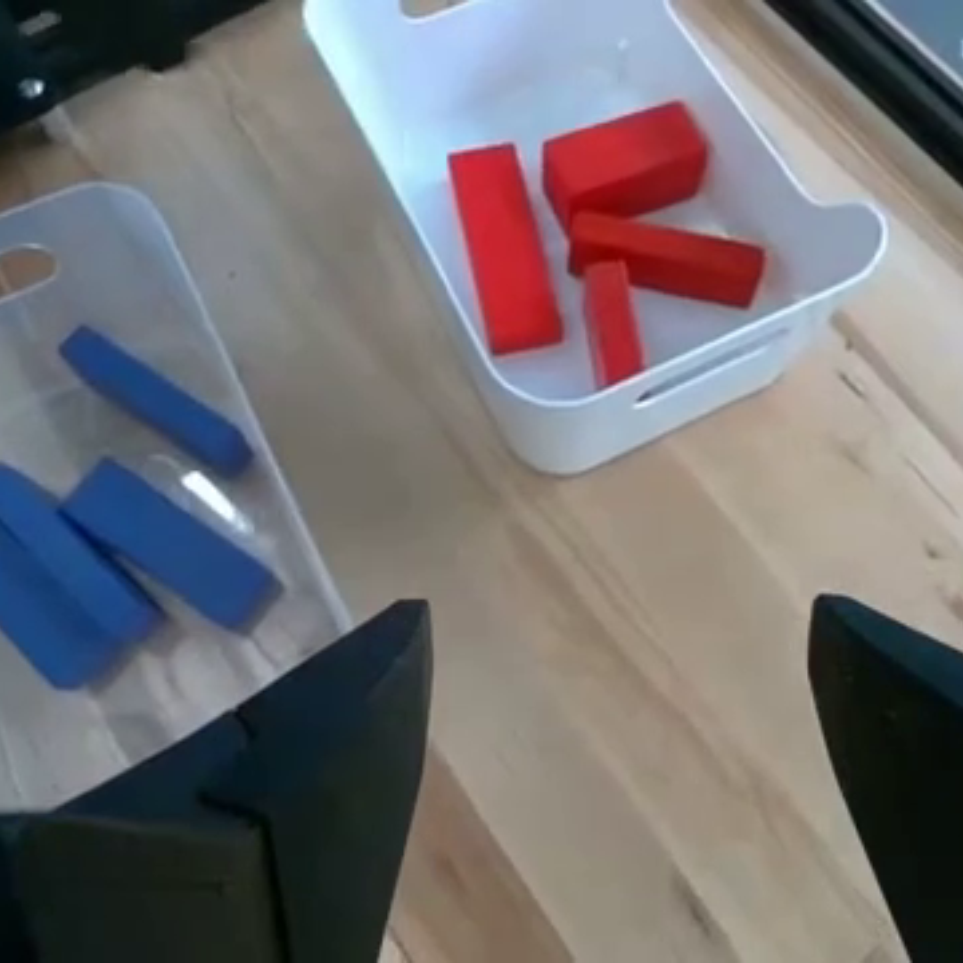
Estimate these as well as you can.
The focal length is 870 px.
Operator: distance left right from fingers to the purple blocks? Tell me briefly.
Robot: Something like 16.5 centimetres to the left.
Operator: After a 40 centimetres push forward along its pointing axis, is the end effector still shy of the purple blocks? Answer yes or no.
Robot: no
